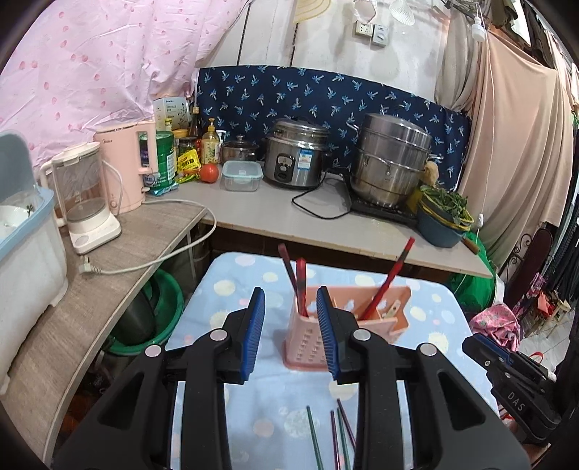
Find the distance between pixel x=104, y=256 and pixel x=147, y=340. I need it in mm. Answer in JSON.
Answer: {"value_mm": 312}
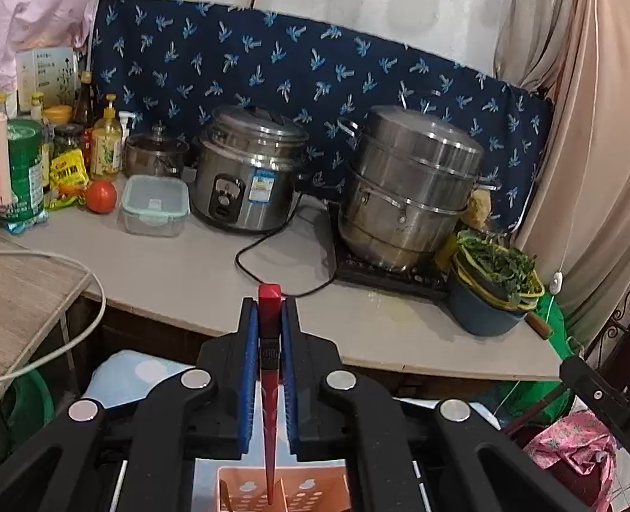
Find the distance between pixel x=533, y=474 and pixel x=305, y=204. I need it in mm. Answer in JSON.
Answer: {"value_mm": 1074}
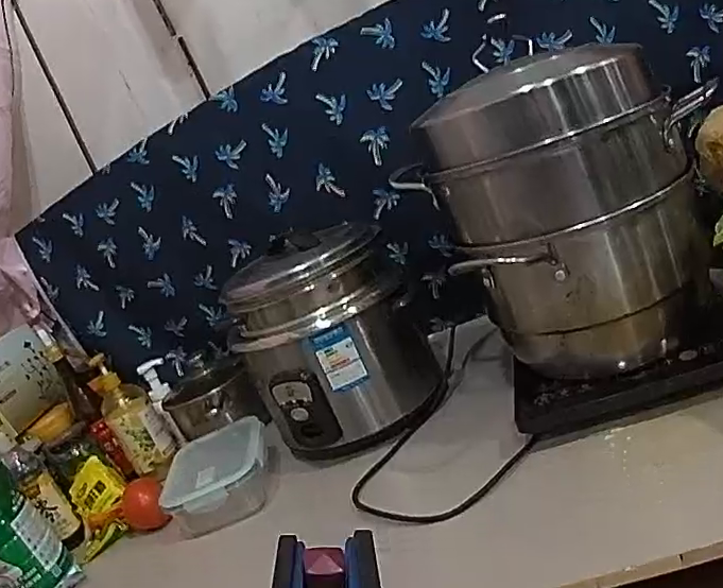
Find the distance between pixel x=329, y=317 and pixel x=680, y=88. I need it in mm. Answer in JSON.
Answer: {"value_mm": 621}
